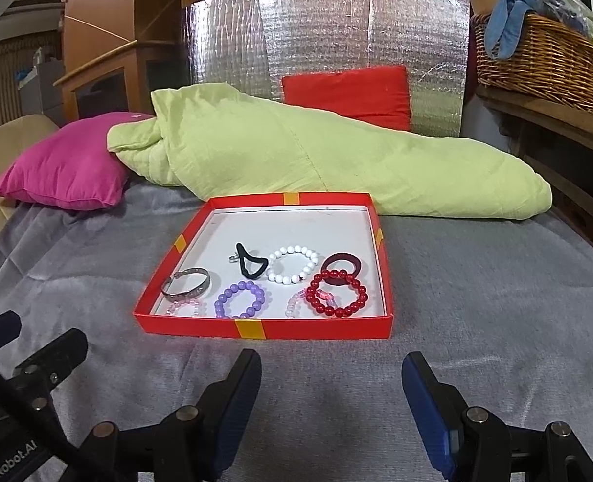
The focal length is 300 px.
How far is the crumpled green quilt at x=324, y=161 from me, looking through this camera, in cm? Roughly is fine. Don't use digits. forty-eight centimetres
camera to the shallow red cardboard tray at x=274, y=328 longer than camera to the spot at x=225, y=237? Answer yes or no. no
i need the depth for the spot at x=542, y=345
Use cm. Roughly is fine. Don't use digits. twenty-two centimetres
